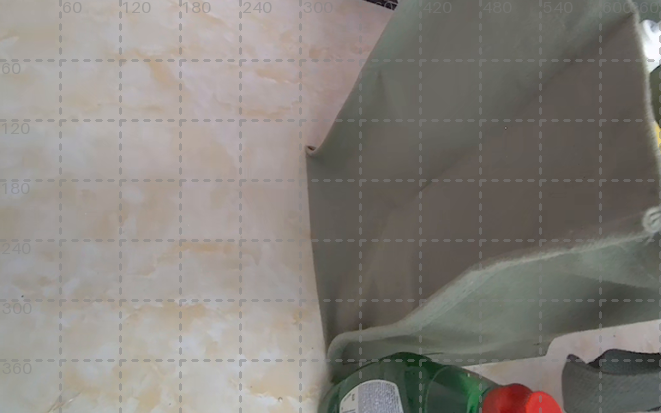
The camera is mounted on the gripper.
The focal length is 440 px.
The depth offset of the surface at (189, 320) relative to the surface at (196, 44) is -11.2 centimetres.
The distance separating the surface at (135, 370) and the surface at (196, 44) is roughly 29.6 centimetres.
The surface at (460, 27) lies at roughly 24.4 centimetres from the camera.
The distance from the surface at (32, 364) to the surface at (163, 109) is 21.6 centimetres.
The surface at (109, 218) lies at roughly 34.9 centimetres from the camera.
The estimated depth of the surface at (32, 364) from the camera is 29.3 centimetres.
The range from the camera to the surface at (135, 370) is 31.2 centimetres.
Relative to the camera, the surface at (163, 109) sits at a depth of 40.6 centimetres.
